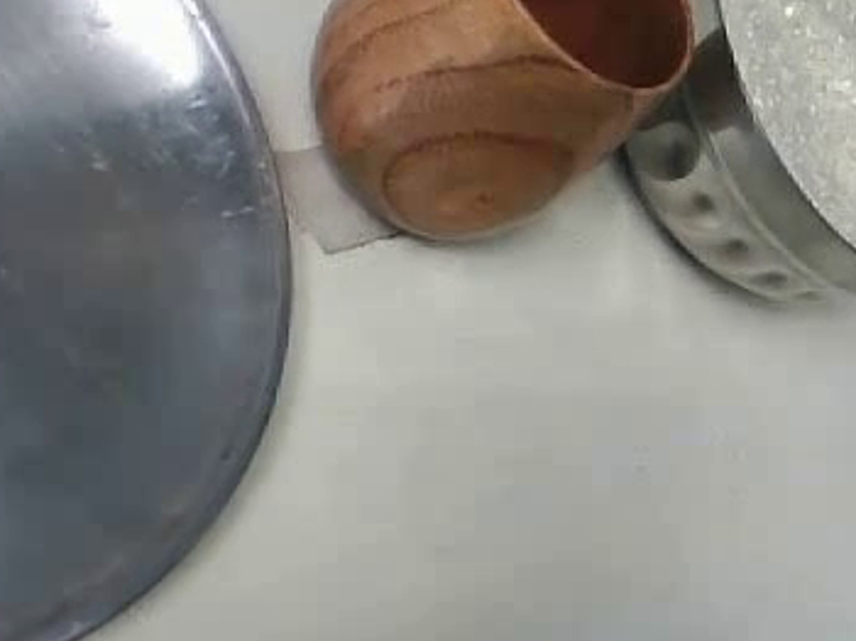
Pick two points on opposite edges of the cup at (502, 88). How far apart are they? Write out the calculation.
True span ≈ 8.6 cm
Endpoints: (314, 88), (671, 88)
Apparent span = 671 - 314 = 357 px
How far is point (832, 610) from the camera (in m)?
0.401
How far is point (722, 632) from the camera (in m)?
0.363
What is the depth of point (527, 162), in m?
0.283
